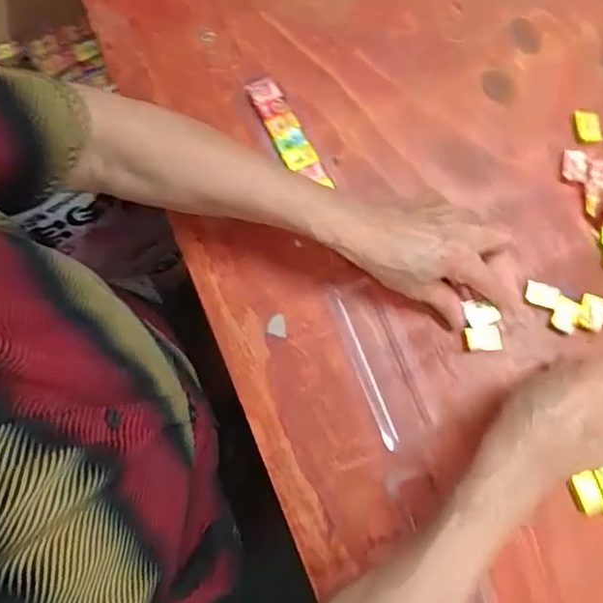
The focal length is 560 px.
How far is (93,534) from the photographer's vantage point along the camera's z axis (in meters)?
0.298

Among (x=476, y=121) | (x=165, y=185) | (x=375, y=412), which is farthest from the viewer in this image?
(x=476, y=121)

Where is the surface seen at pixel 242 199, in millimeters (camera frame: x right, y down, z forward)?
(-41, -71, 388)

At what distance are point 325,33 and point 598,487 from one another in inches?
17.30

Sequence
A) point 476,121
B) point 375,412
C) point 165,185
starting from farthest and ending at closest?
point 476,121 > point 375,412 > point 165,185

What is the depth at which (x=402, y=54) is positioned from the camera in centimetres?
49.8

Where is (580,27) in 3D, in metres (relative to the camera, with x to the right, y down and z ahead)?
(0.254, -0.250, 0.499)

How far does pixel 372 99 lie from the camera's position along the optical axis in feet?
1.611

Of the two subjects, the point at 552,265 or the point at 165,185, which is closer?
the point at 165,185

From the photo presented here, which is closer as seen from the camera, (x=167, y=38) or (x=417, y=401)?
(x=417, y=401)

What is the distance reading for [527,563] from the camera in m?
0.414

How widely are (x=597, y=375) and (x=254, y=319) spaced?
0.247 metres

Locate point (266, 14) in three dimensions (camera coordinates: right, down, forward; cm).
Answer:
(-3.2, -26.0, 49.8)

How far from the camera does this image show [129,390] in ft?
1.152

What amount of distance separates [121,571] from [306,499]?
156 mm

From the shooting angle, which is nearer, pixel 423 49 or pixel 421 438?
pixel 421 438

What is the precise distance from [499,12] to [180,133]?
339 millimetres

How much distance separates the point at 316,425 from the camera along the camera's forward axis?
1.407ft

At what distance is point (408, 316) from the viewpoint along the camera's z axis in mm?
448

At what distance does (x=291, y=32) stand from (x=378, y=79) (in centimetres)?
9.3

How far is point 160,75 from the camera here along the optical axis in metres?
0.488

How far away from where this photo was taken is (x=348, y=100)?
486 mm

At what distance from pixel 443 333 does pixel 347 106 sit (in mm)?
213
